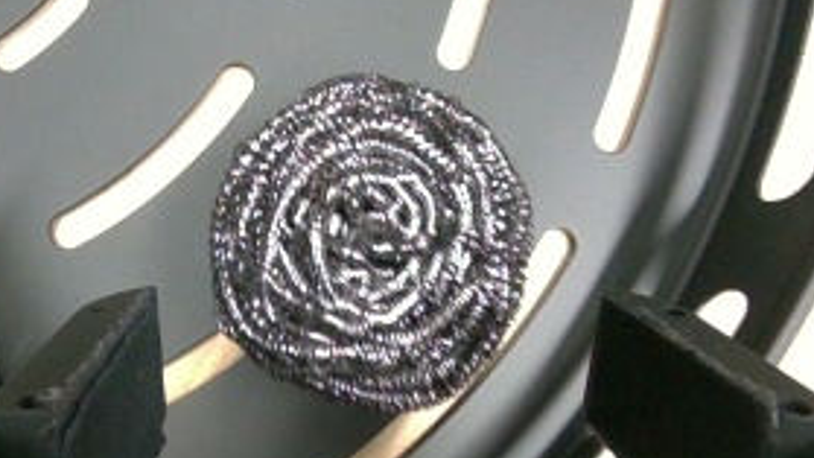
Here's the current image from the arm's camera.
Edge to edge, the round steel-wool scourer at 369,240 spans 2.1 inches.
